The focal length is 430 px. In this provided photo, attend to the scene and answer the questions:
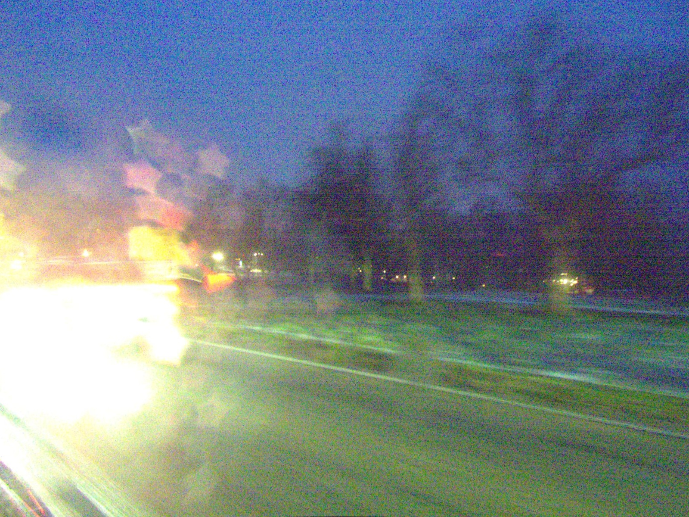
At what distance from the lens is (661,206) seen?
13.1 meters

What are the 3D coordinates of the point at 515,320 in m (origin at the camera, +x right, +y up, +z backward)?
(4.49, -1.58, -11.27)

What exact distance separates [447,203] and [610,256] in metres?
20.8

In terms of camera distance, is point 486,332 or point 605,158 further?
point 605,158

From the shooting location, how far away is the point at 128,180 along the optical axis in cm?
1376

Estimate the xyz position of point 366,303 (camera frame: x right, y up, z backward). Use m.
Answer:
(0.86, -1.72, -16.73)

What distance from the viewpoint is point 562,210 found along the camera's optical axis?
1238 centimetres

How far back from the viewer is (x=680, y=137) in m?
10.4

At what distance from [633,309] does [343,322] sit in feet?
36.1

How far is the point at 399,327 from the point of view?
33.7 ft

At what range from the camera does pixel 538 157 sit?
11881mm

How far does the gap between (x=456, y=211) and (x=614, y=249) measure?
21241 millimetres

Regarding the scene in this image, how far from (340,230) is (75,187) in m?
14.1

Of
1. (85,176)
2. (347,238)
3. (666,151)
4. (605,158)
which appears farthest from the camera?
(347,238)

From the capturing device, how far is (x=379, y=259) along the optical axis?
120 ft

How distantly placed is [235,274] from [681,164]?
232 ft

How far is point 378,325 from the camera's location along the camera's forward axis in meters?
10.7

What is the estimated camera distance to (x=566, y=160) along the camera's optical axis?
11.8m

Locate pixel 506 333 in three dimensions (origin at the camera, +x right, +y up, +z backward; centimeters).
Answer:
(342, -155, -910)

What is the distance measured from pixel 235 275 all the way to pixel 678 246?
62.8 m

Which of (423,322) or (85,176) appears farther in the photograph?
(85,176)

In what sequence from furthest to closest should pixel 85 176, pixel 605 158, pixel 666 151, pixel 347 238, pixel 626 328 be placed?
pixel 347 238, pixel 85 176, pixel 605 158, pixel 666 151, pixel 626 328

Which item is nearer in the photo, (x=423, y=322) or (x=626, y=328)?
(x=626, y=328)
